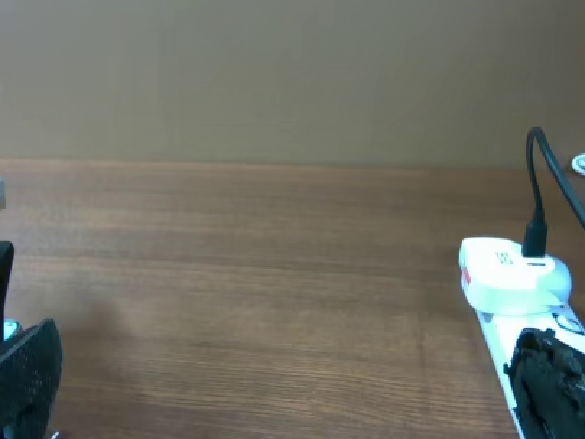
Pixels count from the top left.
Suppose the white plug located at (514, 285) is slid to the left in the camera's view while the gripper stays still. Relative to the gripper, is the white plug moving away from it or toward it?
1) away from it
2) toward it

2

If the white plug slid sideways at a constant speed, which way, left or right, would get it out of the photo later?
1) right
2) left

2

